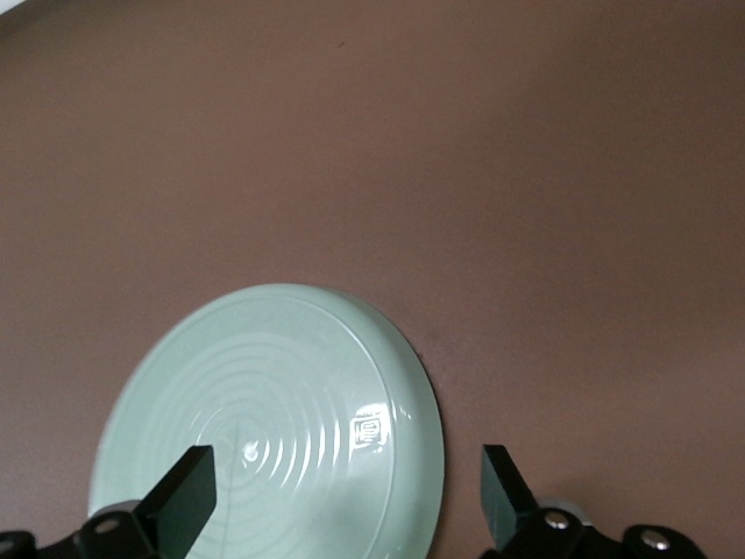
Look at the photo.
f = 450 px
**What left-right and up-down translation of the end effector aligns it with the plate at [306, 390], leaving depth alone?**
left by 2.1 centimetres; up by 1.1 centimetres

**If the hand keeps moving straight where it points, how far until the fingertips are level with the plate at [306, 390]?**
4.0 centimetres

